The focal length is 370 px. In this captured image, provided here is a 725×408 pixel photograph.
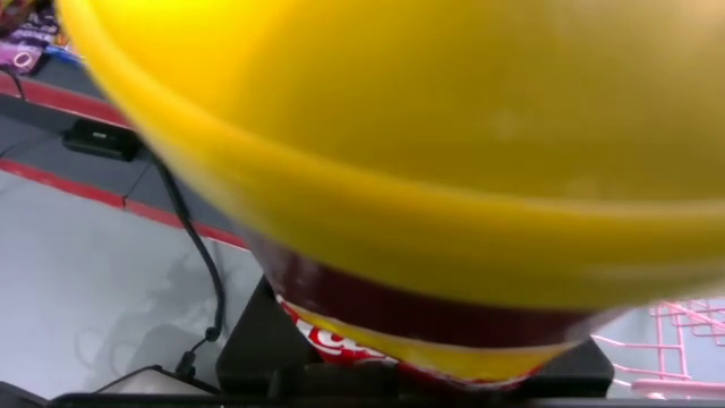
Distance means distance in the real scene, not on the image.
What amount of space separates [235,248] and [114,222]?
0.38m

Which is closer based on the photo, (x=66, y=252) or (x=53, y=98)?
(x=53, y=98)

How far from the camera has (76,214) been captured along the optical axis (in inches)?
44.67

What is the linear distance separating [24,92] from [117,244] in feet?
1.64

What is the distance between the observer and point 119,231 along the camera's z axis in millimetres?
1109

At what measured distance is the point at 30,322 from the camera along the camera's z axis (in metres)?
1.02

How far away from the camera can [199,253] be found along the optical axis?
106.0 cm

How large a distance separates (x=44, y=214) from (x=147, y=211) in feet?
1.22

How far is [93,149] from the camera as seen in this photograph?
1.09 metres

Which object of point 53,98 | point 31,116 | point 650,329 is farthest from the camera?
point 31,116

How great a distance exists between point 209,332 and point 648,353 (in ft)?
3.62

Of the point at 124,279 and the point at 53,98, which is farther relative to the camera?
the point at 124,279

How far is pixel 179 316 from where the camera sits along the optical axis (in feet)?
3.32

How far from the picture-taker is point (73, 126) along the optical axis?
1.12 m

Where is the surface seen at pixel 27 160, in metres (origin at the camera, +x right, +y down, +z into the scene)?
(-0.989, -0.137, 1.111)

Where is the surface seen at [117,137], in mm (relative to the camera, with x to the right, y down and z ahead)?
(-716, -201, 1097)

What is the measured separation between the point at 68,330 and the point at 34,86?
2.169 ft

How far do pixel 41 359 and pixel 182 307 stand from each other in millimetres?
378

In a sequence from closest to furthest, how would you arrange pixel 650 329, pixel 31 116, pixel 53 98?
pixel 53 98, pixel 650 329, pixel 31 116

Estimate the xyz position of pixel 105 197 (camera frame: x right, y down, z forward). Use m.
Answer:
(-0.735, -0.024, 1.077)

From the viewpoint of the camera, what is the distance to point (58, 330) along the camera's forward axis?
1.01 metres

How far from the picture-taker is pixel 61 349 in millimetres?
995

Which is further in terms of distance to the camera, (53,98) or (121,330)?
(121,330)
